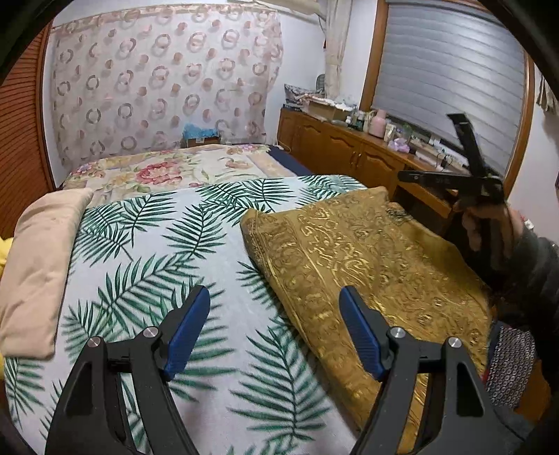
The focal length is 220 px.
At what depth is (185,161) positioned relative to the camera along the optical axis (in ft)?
3.646

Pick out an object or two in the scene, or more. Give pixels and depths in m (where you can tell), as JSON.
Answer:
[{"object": "beige pillow", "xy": [38, 266]}, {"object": "palm-leaf bed cover", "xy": [157, 245], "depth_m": 0.222}, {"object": "gold brocade cloth", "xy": [367, 252], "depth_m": 0.217}]

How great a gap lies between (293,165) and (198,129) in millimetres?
1073

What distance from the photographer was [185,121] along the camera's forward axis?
1667 mm

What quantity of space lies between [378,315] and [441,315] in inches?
6.16

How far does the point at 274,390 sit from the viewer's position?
133mm

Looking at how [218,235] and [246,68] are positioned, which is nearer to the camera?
[218,235]

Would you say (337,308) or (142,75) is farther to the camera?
(142,75)

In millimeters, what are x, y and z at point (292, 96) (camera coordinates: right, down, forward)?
(193, -1421, 1888)

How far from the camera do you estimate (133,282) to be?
0.179 meters

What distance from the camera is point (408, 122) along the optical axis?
135.2 centimetres

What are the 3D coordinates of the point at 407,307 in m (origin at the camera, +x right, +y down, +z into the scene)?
(0.133, 0.071, 0.176)

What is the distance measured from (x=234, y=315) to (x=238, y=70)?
7.011 ft

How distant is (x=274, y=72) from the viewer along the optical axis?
1.719 m

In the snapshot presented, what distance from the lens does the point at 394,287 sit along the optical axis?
0.639 ft

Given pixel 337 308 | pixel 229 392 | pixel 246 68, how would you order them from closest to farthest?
pixel 229 392 → pixel 337 308 → pixel 246 68

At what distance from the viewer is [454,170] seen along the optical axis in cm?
106.8

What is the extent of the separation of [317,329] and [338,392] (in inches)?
2.25
